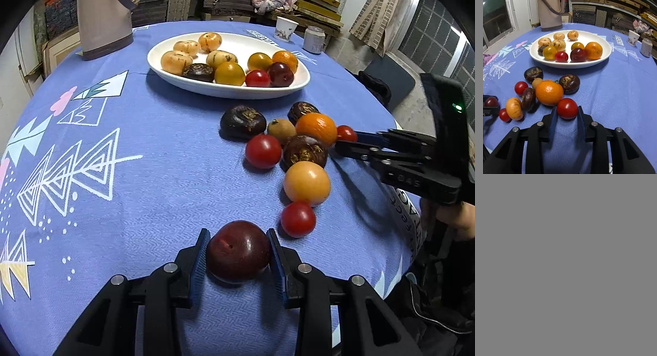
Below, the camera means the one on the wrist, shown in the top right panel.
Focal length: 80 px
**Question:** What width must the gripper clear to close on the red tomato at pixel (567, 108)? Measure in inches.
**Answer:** That'd be about 1 in.

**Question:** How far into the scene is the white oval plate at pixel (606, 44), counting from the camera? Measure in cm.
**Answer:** It's roughly 22 cm from the lens.

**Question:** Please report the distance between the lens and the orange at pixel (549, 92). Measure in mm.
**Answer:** I'd say 115 mm.

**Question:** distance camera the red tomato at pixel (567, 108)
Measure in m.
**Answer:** It's roughly 0.11 m from the lens.

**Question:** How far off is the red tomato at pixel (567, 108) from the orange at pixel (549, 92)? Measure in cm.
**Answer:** Approximately 3 cm.

